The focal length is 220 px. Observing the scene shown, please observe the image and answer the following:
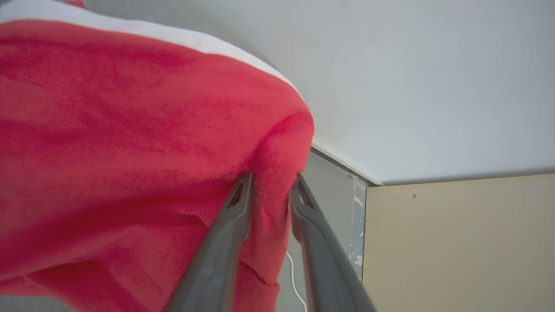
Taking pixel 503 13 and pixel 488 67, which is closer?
pixel 503 13

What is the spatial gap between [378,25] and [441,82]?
0.17 meters

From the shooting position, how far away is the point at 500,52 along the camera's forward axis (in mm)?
328

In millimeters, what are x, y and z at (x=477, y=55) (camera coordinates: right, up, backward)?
(320, 162, -341)

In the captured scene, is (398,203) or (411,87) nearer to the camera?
(411,87)

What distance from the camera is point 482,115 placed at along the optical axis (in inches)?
17.27

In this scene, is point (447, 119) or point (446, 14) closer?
point (446, 14)

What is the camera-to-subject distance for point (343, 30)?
1.175 feet

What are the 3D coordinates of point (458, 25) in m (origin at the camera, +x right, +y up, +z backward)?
(0.264, 0.190, -0.312)

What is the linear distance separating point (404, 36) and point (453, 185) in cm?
54.5

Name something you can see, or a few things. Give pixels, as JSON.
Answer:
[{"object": "garment", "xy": [129, 130]}]

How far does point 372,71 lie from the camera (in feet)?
1.35

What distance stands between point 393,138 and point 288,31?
37.4 centimetres

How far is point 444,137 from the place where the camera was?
1.688 ft

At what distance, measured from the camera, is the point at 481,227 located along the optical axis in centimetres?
60.8

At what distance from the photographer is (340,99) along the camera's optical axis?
19.13 inches

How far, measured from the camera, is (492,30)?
305 mm

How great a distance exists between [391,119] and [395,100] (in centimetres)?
6.2
